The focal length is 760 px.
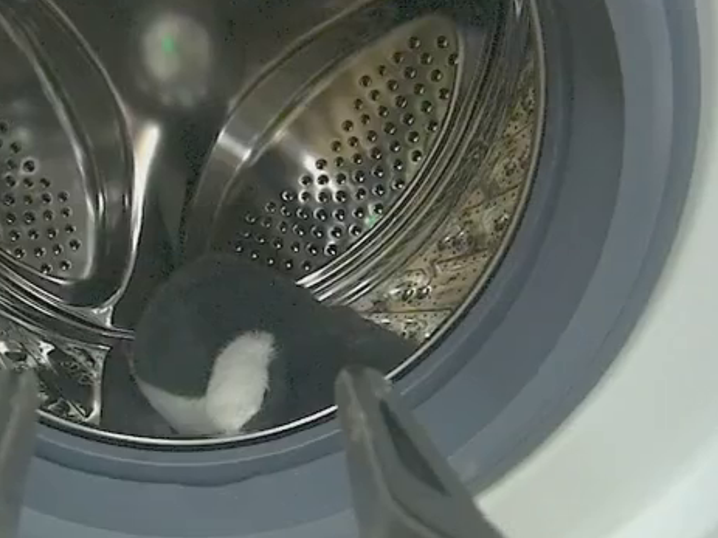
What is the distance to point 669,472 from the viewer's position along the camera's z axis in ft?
1.147

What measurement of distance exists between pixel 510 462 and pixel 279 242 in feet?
1.298

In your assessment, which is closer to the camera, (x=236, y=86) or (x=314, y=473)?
(x=314, y=473)

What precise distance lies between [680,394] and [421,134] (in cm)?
39.3

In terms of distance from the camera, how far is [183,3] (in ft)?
1.942

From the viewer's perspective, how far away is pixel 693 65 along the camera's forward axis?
27.3 cm

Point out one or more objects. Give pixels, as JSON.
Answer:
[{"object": "plush toy", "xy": [222, 352]}]

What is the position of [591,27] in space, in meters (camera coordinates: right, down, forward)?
(0.072, -0.077, 0.273)

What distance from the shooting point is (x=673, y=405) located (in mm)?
335

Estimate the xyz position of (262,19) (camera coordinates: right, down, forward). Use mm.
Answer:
(-78, -195, 614)

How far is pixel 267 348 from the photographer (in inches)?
18.07

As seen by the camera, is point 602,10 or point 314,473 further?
point 314,473

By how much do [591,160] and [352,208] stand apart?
0.404 m

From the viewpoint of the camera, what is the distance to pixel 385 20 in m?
0.641

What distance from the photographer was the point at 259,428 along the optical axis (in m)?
0.403

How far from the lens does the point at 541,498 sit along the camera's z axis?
0.345m

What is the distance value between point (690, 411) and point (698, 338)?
3.5 centimetres
